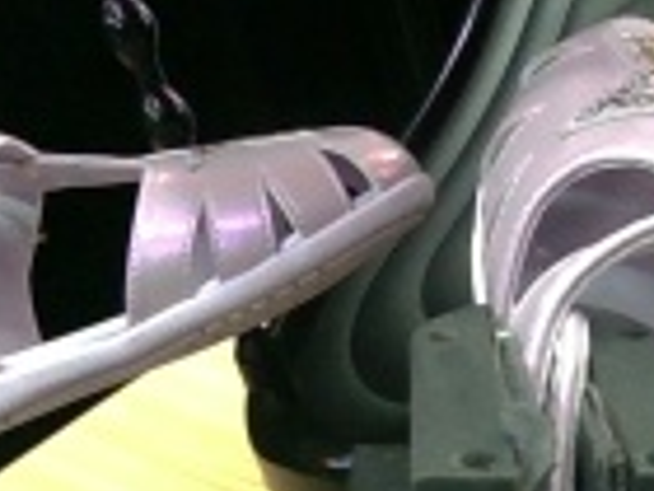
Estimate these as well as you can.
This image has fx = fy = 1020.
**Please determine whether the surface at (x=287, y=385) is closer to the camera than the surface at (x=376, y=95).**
yes

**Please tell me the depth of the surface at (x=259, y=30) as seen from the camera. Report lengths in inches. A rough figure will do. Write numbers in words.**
fifty-eight inches

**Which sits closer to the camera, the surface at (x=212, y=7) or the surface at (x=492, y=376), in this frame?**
the surface at (x=492, y=376)

